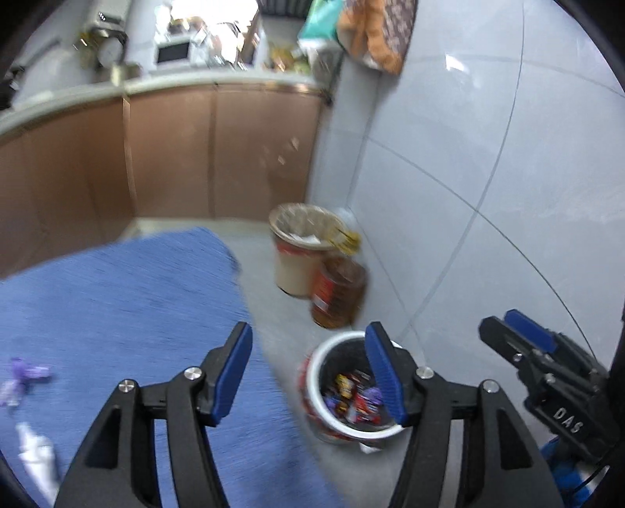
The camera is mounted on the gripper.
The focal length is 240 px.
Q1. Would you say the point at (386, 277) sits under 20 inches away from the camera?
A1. No.

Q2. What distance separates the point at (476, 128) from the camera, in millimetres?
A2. Looks like 299 millimetres.

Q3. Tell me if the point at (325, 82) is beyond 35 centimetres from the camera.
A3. Yes.

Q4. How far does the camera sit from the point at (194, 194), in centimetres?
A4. Somewhere near 102 centimetres.

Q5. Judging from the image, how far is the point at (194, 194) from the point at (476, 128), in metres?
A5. Around 1.11 metres, point to point.

